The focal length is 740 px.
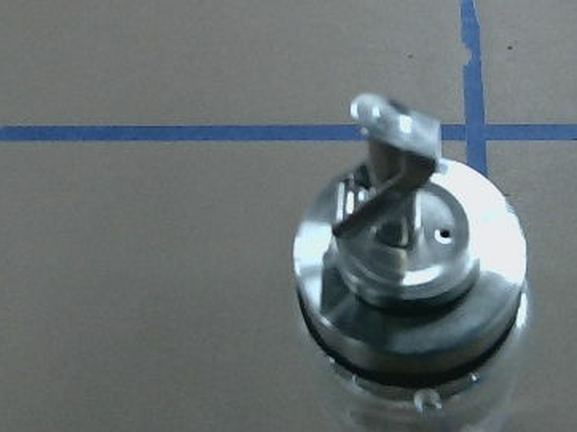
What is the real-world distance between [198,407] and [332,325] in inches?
7.07

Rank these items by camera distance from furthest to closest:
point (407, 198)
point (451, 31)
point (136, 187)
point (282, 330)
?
point (451, 31)
point (136, 187)
point (282, 330)
point (407, 198)

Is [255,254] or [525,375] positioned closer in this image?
[525,375]

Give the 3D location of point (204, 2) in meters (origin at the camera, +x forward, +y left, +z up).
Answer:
(0.443, 0.050, 0.128)

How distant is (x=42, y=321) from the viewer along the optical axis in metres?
0.35

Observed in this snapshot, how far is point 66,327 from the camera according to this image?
1.140ft

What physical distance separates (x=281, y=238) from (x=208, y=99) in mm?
98

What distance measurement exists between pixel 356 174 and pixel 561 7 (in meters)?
0.31

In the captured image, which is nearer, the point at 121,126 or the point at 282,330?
the point at 282,330

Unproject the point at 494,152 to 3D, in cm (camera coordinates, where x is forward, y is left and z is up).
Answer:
(36.4, -10.4, 3.2)

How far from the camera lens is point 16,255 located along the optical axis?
1.216 ft

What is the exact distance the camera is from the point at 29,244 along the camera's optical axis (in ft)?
1.22

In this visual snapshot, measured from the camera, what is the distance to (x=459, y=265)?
151 millimetres

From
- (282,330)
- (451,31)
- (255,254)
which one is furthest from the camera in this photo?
(451,31)

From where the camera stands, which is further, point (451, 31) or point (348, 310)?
point (451, 31)

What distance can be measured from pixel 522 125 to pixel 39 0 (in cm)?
30.1

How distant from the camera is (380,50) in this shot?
16.00 inches

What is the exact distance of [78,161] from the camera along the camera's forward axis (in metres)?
0.40

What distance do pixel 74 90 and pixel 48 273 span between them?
0.374ft

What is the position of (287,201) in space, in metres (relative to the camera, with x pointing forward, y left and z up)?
(0.366, 0.000, 0.007)

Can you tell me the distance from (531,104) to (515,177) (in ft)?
0.15

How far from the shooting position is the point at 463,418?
0.18 metres

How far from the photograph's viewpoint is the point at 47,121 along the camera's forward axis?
1.351 feet
